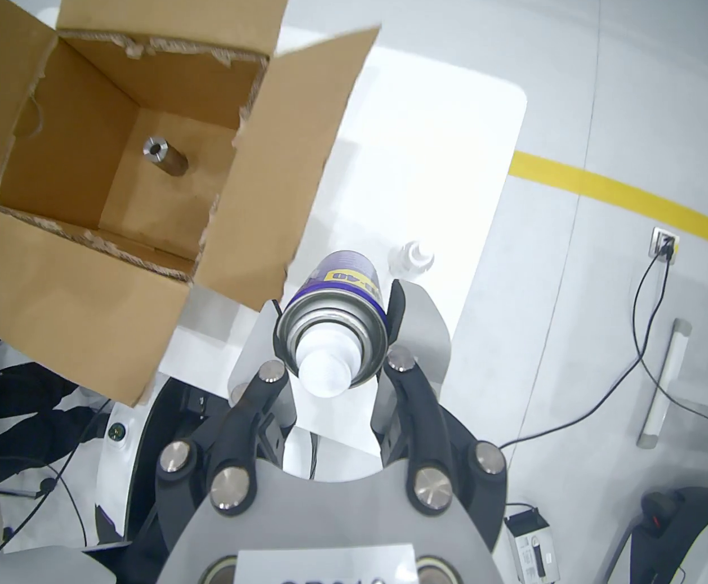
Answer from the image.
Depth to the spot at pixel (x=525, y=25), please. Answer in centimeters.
Somewhere near 104.4cm.
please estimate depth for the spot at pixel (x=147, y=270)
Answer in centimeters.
Approximately 25.1cm.
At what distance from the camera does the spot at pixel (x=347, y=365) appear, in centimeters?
I'd say 9.0cm.
